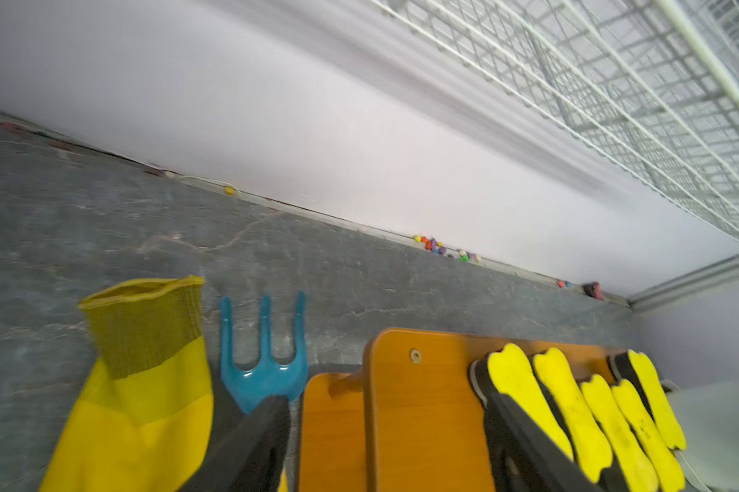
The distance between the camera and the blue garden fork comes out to 25.6 cm.
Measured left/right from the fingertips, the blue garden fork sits 9.5 cm left.
